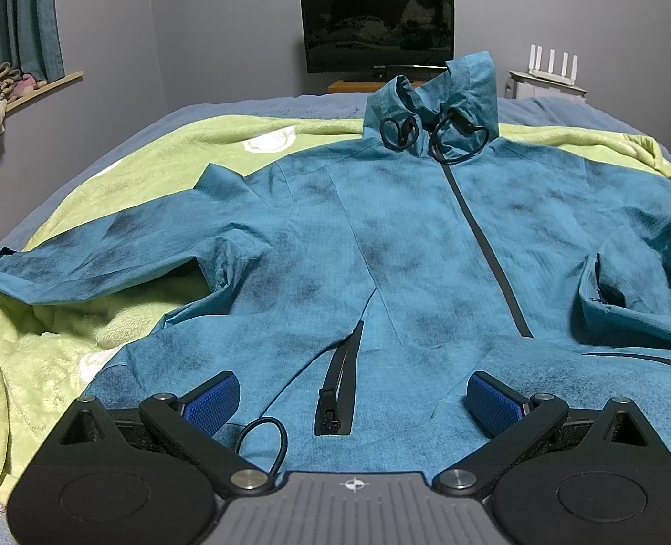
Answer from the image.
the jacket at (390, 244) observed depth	17.3 inches
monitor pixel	(378, 30)
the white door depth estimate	No white door in this image
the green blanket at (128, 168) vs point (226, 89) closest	The green blanket at (128, 168)
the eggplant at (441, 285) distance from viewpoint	No eggplant in view
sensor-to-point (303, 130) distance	28.8 inches
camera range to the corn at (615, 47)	Not visible
